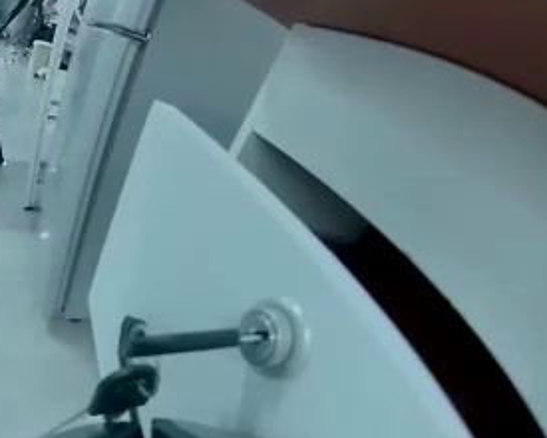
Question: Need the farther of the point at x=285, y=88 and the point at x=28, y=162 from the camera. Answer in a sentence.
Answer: Of the pair the point at x=285, y=88 and the point at x=28, y=162, the one farther out is the point at x=28, y=162.

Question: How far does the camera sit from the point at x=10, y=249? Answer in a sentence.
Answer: The point at x=10, y=249 is at a depth of 66.8 centimetres.

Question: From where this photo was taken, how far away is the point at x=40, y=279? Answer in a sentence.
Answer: Relative to the camera, the point at x=40, y=279 sits at a depth of 61.4 centimetres.

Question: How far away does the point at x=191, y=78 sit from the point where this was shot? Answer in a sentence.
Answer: The point at x=191, y=78 is at a depth of 46.6 centimetres.

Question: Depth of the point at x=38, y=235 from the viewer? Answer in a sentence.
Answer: The range from the camera to the point at x=38, y=235 is 78.0 centimetres.

